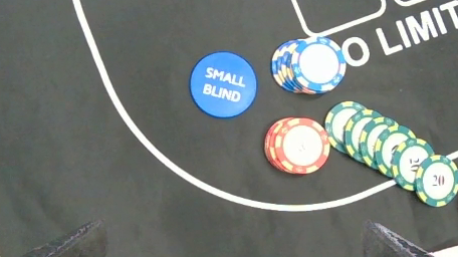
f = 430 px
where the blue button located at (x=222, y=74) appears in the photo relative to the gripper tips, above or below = Above
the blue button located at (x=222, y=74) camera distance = 0.316 metres
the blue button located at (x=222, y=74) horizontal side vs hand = Left
